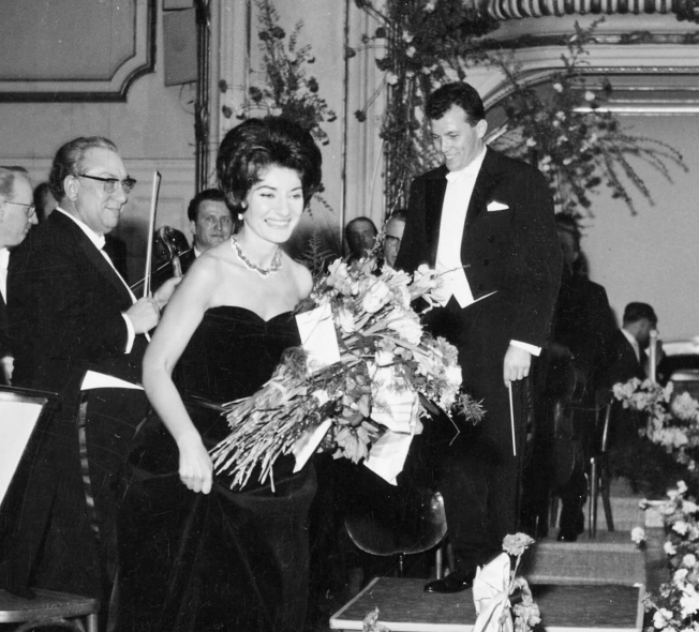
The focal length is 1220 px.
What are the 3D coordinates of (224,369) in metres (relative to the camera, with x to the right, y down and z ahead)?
(-0.28, 0.12, 2.73)

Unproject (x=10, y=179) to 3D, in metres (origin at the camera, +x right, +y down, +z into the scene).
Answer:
(-1.11, -0.45, 3.99)

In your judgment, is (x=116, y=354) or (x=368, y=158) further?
(x=368, y=158)

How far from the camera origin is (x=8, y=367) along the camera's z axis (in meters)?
4.02

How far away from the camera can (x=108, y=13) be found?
6745 millimetres

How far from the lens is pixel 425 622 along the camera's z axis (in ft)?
9.87

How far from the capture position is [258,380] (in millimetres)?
2747

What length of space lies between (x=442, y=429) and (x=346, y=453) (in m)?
1.32

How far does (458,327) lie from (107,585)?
1306 millimetres

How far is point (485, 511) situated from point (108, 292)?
52.1 inches

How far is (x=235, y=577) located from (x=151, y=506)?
245 millimetres

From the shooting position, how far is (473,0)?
6.67 metres

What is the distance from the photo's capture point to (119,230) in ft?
22.0

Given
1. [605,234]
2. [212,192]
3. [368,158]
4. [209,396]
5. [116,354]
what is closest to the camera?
[209,396]

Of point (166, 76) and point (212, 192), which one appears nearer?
point (212, 192)

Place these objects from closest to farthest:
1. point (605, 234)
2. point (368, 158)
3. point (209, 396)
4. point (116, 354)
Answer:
point (209, 396) < point (116, 354) < point (368, 158) < point (605, 234)

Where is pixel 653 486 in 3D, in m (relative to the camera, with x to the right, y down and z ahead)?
(1.57, 0.89, 6.34)

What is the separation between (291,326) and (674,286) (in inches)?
230

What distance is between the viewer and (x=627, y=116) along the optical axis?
25.4 ft

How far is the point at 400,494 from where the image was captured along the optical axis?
3968mm

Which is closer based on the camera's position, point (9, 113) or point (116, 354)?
point (116, 354)

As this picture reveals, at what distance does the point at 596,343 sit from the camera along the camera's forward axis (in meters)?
5.44

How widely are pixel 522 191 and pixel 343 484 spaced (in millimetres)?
1142
